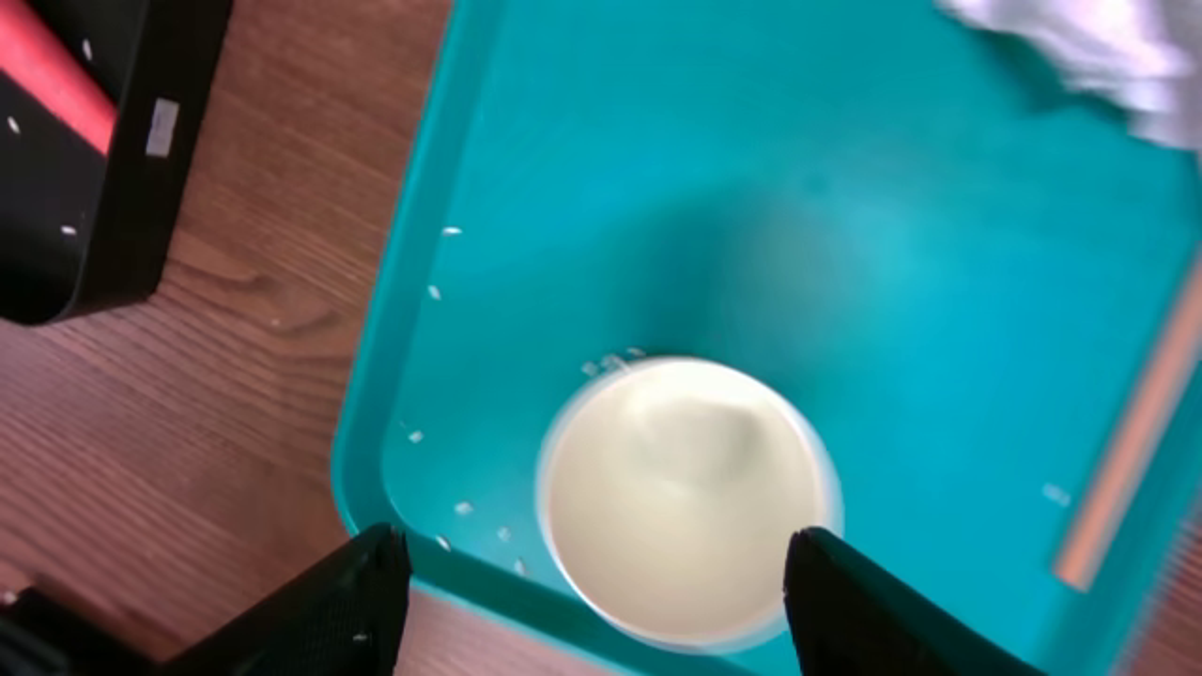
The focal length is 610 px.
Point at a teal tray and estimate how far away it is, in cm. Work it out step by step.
Location: (791, 188)
Edges: (365, 337), (1154, 337)
Size in the image = 1154 - 365 = 789 px
Actual size ~ 29.3 cm
Distance from the camera = focal length * actual size / size in the image = 610 * 29.3 / 789 = 22.7 cm
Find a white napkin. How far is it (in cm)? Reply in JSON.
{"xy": [1120, 46], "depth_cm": 18.6}
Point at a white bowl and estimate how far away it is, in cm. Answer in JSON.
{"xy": [686, 472], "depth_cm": 24.1}
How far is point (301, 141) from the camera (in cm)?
26.4
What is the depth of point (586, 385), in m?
0.249
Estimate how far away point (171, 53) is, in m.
0.242
